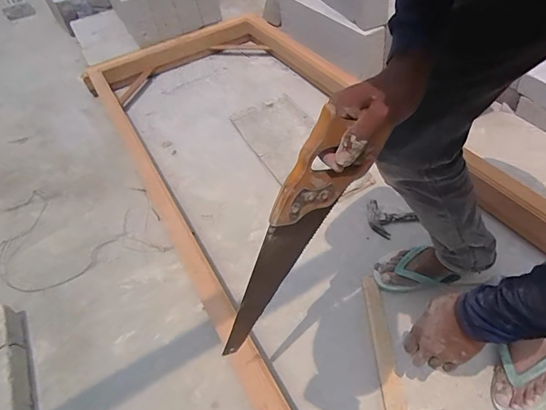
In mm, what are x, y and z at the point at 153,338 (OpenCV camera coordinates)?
(-273, 309, 941)

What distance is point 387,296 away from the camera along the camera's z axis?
0.877 metres

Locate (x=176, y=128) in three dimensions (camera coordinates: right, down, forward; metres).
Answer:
(-0.346, -0.275, 1.466)

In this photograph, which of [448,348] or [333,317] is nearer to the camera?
[448,348]

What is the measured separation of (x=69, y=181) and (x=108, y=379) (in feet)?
2.320

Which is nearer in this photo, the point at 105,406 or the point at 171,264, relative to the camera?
the point at 105,406

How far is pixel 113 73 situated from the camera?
1.602 meters

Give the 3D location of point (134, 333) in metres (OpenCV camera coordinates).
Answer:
(-0.321, 0.301, 0.957)

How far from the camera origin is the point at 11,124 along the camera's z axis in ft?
5.121

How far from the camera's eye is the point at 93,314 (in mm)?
1008

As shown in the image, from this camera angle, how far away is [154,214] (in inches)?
46.36

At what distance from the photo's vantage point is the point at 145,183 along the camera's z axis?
4.163ft

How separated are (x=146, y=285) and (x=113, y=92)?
864 mm

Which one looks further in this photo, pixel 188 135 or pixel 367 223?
pixel 188 135

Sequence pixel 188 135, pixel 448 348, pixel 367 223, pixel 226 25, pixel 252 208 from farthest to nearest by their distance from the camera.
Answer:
1. pixel 226 25
2. pixel 188 135
3. pixel 252 208
4. pixel 367 223
5. pixel 448 348

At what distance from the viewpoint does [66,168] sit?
1.381 metres

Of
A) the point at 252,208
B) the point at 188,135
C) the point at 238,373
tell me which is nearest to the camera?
the point at 238,373

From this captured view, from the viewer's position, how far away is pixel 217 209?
45.56 inches

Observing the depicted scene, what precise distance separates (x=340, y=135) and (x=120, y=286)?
0.837 meters

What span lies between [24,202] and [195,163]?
20.69 inches

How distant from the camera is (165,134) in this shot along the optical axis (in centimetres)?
143.4

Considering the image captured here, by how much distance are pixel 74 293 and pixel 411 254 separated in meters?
0.846

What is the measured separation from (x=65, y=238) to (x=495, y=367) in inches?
44.98
